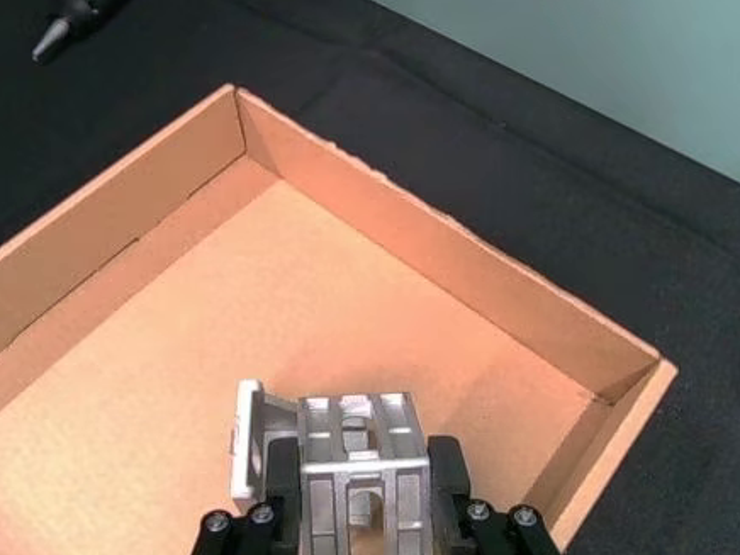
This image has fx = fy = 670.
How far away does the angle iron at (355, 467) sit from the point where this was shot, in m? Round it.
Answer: 0.16 m, roughly.
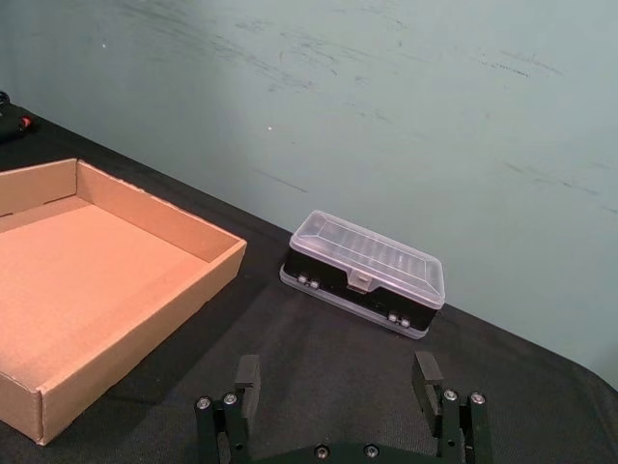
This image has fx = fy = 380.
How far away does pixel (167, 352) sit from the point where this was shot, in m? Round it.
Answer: 0.27 m, roughly.
